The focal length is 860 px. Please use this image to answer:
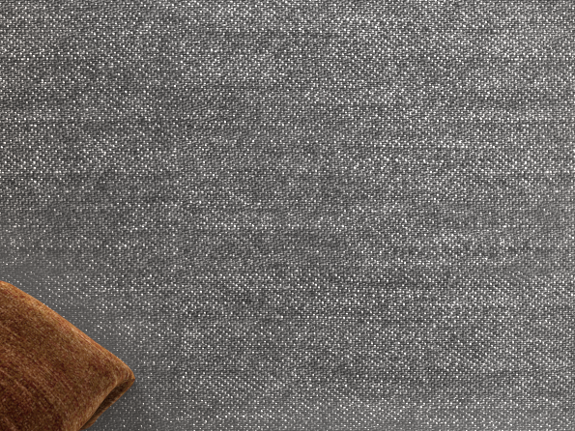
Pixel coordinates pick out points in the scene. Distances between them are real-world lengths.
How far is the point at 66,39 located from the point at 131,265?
317mm

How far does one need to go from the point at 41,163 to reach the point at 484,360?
26.0 inches

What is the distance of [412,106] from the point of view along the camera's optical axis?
1.15m

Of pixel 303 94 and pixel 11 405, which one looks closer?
pixel 11 405

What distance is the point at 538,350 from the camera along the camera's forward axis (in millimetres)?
1183

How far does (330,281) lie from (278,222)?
0.11 m

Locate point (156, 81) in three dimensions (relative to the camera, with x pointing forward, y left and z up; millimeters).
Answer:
(1146, 177, 180)

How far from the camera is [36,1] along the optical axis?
1136 mm

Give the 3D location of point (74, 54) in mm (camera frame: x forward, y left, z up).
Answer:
(1139, 285, 216)

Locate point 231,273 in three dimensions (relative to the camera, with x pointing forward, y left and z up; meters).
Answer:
(1.17, 0.08, -0.08)

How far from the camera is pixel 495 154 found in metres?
1.16

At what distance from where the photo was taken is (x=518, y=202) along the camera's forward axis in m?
1.16

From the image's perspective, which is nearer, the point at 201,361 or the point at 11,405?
the point at 11,405

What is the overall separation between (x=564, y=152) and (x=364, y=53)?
0.99ft

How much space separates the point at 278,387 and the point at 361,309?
0.52 feet

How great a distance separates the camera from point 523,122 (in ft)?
3.78

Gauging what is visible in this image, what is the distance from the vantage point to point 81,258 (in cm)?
116

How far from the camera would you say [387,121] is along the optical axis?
1.15m

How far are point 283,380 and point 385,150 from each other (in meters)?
0.35

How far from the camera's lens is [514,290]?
117 centimetres
